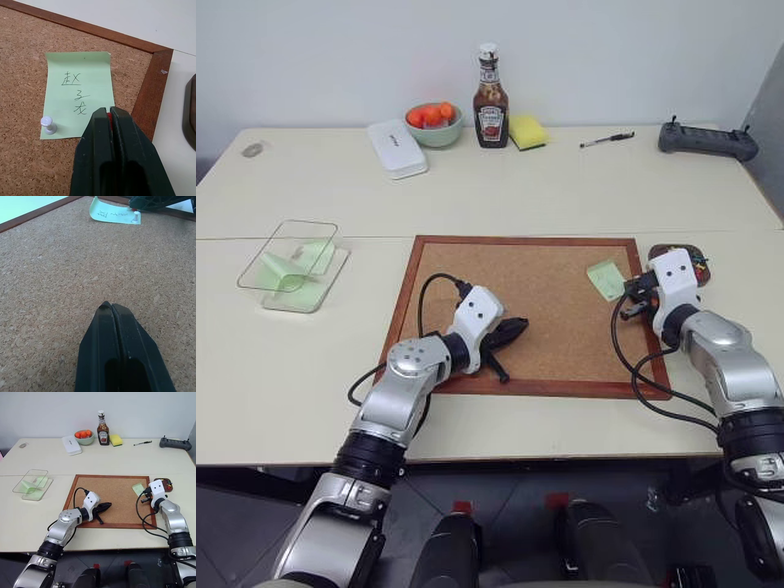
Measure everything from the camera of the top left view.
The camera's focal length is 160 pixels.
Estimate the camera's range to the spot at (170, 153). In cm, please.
11.3 cm

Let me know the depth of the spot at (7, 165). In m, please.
0.084 m

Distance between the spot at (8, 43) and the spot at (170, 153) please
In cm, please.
16.8 cm

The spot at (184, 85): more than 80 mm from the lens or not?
yes

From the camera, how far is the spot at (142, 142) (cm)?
6.5 cm

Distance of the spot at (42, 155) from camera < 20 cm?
yes

